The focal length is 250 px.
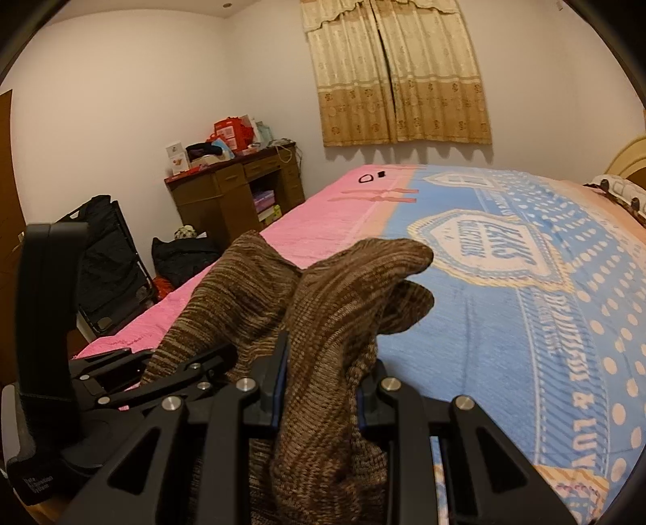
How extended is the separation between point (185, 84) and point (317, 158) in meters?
1.522

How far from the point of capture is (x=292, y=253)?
1.574ft

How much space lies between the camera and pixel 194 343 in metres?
0.149

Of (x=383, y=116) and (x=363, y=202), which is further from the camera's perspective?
(x=383, y=116)

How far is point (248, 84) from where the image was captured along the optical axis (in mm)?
1979

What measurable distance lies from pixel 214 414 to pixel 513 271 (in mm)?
433

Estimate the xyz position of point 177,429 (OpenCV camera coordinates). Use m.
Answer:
(-0.040, 0.044, 0.053)

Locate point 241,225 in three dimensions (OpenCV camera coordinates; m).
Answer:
(-0.540, -0.370, 1.738)

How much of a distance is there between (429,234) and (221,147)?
186.2 centimetres

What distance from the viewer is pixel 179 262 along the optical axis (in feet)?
5.046

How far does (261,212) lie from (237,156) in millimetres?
546

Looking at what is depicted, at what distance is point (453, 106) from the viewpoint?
54.85 inches

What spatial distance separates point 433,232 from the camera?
0.465 meters

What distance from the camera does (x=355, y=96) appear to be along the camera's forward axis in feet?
5.556

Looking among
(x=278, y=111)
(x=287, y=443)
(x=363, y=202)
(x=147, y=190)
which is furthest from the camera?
(x=278, y=111)

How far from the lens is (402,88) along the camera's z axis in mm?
1484

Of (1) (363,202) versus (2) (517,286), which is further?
(1) (363,202)
